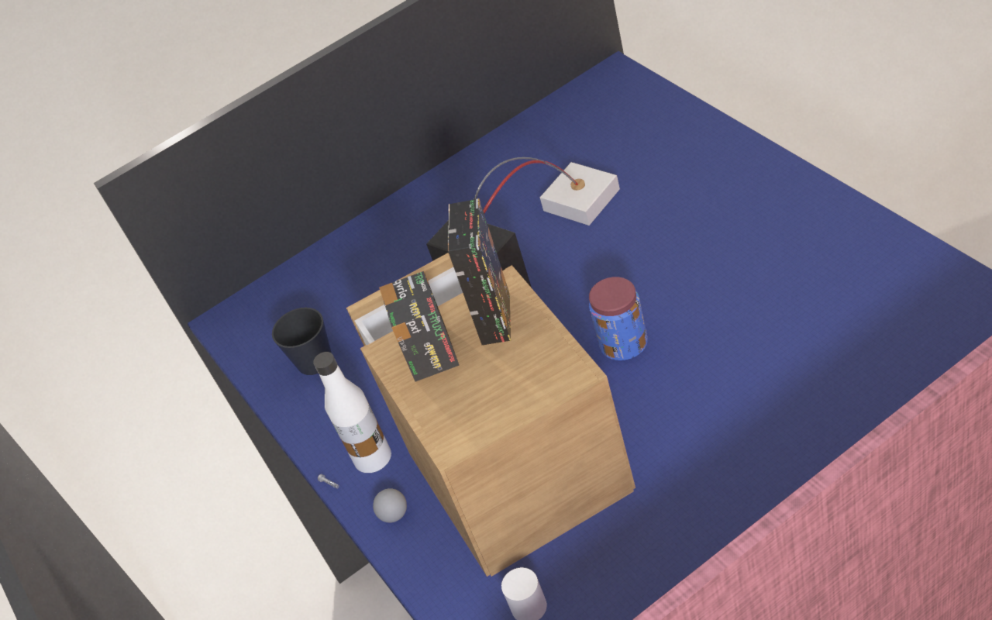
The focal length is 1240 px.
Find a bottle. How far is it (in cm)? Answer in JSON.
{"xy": [352, 417], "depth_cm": 178.5}
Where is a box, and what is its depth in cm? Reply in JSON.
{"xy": [479, 271], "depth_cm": 155.9}
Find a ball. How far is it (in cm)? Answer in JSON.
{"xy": [390, 505], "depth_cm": 177.2}
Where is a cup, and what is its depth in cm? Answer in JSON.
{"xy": [301, 338], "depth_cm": 207.0}
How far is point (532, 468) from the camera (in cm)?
160.6
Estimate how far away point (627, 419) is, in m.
1.834
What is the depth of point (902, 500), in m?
1.481
